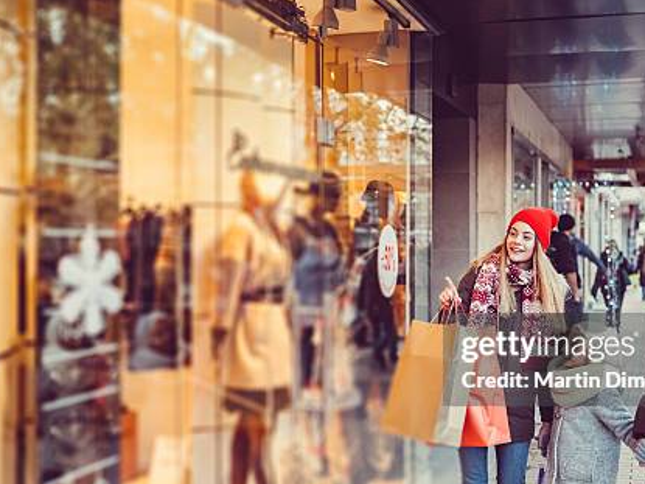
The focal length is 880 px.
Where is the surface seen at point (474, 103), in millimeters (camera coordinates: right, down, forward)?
(780, -709, 4514)

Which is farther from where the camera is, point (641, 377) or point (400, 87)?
point (400, 87)

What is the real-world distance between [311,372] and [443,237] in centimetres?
157

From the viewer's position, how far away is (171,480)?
2.64 meters

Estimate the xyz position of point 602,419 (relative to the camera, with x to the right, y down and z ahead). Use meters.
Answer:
(1.07, 0.67, 3.32)

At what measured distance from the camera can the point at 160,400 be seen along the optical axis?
2.63 metres

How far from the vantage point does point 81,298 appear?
2523mm

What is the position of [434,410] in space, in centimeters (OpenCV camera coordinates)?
(42, 63, 327)

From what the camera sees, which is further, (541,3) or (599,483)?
(541,3)

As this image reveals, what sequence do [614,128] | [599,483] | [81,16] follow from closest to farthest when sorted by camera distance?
[81,16]
[599,483]
[614,128]

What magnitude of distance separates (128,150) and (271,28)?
0.97 m

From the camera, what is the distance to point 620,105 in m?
4.04

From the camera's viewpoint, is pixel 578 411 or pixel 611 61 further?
pixel 611 61

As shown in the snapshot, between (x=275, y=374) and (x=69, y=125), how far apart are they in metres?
0.95

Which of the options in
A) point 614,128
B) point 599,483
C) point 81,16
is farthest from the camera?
point 614,128

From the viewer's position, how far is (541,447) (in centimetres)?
347

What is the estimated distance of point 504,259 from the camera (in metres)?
3.46

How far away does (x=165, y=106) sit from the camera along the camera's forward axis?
2645 millimetres

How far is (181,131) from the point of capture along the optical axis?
263 cm

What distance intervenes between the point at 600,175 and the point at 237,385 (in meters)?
2.07

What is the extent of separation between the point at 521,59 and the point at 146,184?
8.74 ft

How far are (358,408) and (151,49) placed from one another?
4.37ft

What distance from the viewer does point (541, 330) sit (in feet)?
11.0
